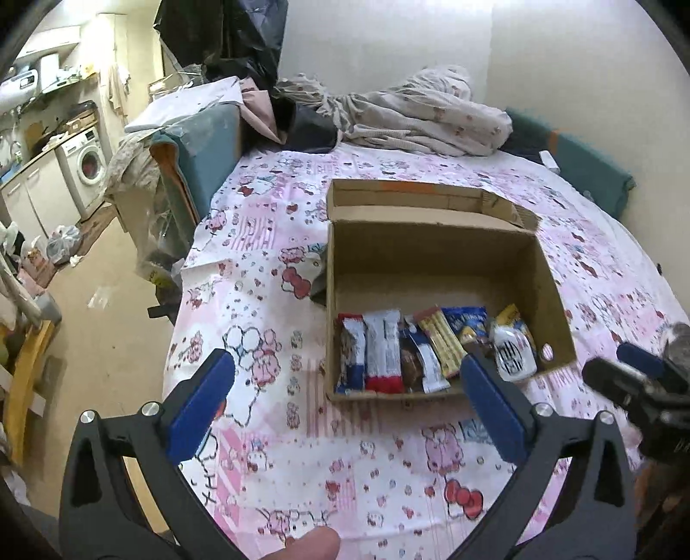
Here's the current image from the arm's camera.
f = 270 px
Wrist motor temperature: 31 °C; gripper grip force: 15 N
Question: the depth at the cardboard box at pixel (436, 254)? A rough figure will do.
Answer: 13 in

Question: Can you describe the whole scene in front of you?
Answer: I see an open cardboard box holding several wrapped packages, resting on a surface covered with a pink and white cartoon-print cloth. A crumpled pale cloth lies behind the box, and black gripper parts with blue pads are in the foreground. On the left, the room continues to an area with a white front-loading machine under a counter.

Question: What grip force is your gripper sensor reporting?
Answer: It reads 15 N.

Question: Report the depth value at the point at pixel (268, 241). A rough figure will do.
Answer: 19 in

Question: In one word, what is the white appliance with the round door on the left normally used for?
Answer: Laundry

